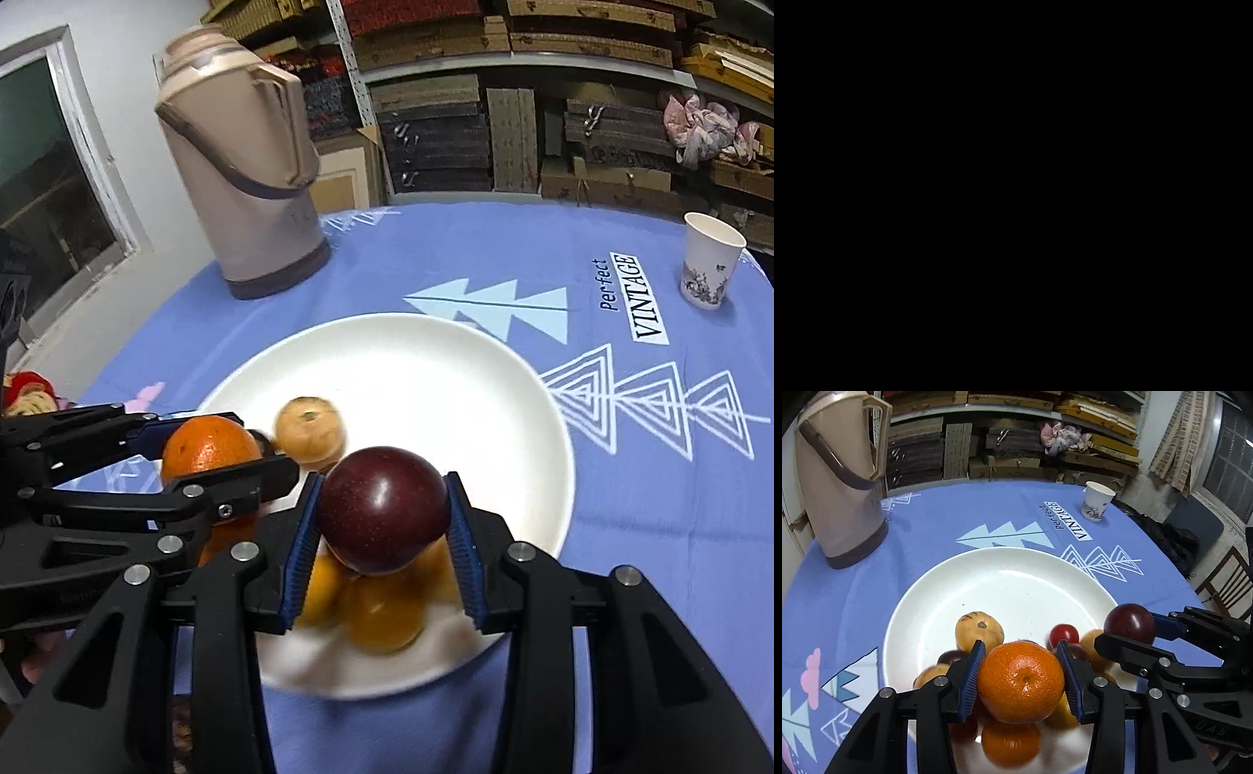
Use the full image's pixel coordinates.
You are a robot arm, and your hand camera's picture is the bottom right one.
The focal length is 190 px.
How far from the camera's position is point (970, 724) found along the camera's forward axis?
0.114 meters

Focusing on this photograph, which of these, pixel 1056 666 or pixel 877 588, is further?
pixel 877 588

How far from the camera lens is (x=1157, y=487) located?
110.5cm

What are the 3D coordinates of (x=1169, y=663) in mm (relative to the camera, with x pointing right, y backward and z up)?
(80, -70, -41)

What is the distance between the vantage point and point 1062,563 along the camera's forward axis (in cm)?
24.4

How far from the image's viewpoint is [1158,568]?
33.8cm

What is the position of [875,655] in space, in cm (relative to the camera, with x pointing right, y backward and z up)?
(-16.5, -16.4, -8.0)

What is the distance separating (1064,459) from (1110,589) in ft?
3.737

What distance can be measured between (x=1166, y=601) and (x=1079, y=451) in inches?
47.61

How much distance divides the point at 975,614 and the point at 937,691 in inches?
4.47

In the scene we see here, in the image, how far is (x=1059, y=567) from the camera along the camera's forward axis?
0.245 m

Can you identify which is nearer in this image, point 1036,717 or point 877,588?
point 1036,717

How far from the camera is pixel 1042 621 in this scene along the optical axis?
0.709 feet

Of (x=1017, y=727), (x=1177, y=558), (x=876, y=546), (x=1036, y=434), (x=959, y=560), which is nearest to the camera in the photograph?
(x=1017, y=727)

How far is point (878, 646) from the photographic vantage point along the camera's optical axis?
0.568 ft

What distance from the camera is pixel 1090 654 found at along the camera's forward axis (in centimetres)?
16.0

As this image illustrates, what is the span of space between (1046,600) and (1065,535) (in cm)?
17.8
